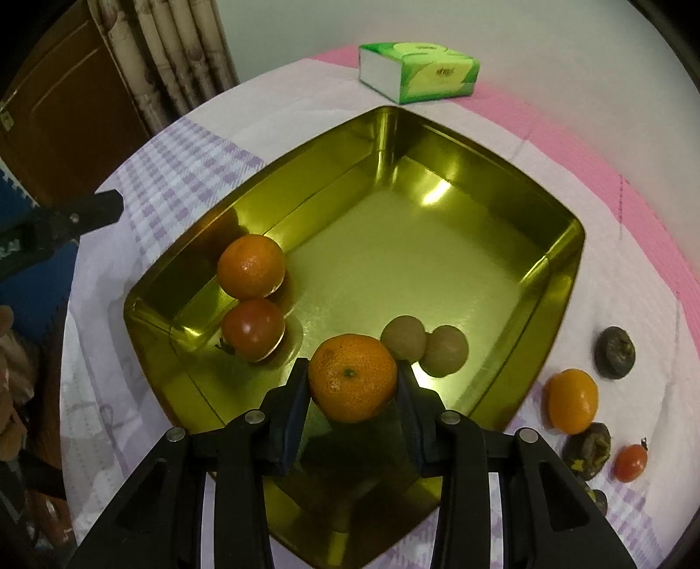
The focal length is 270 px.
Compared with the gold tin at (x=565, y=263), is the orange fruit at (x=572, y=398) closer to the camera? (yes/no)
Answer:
Yes.
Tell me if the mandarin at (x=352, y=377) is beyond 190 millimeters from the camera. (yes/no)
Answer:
No.
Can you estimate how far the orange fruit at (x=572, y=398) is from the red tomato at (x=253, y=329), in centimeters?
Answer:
17.9 centimeters.
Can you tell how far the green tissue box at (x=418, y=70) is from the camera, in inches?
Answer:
8.5 inches.
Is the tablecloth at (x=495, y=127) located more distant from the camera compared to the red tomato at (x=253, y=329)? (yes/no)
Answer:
Yes.
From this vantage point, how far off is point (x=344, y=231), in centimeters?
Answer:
18.0 centimeters.
